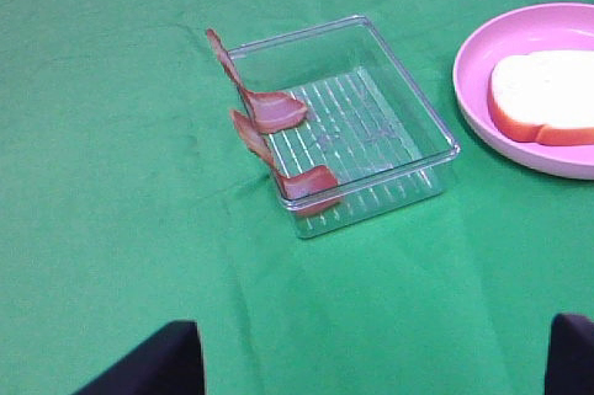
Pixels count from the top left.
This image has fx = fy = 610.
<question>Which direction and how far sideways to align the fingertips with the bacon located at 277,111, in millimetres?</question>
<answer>left 76 mm</answer>
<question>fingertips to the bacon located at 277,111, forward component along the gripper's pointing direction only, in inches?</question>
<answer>about 16.7 in</answer>
